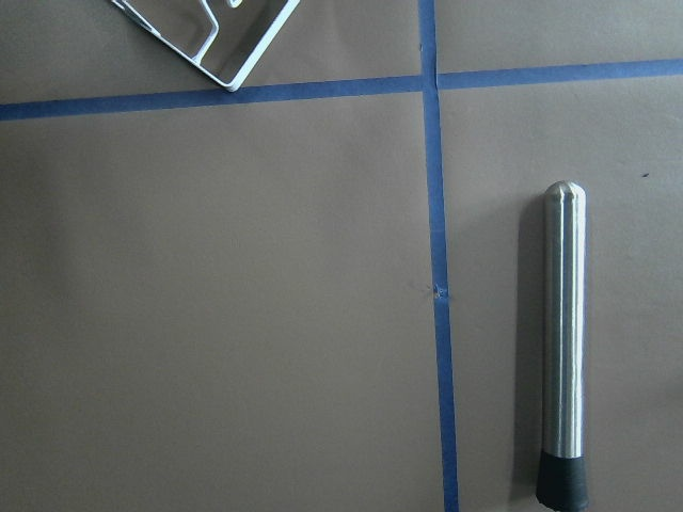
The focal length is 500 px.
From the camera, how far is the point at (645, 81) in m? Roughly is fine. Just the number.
0.31

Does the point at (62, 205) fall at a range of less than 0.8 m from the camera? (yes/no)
yes

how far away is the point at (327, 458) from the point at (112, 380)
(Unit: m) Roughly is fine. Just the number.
0.15

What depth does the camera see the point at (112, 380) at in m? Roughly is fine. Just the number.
0.32

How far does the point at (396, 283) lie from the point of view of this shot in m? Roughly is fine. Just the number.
0.32

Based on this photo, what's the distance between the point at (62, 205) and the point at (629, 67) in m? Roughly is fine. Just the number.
0.36

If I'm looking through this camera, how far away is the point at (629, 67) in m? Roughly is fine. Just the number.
0.31

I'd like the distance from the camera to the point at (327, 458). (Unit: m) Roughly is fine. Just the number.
0.33

